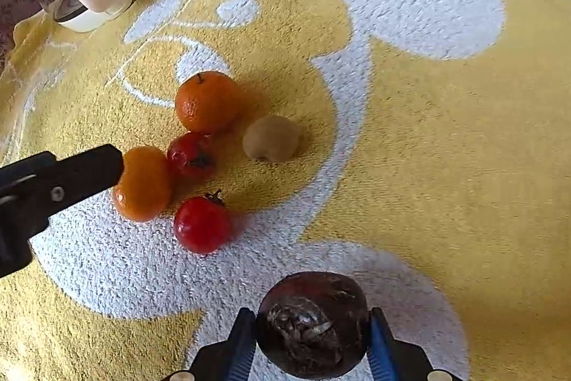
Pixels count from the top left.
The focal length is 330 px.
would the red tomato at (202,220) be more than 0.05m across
no
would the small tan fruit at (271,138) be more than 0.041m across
no
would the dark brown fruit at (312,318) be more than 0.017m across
yes
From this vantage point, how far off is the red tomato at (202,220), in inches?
6.3in
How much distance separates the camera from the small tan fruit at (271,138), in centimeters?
16.5cm
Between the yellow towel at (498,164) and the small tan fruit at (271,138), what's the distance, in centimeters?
12.7cm
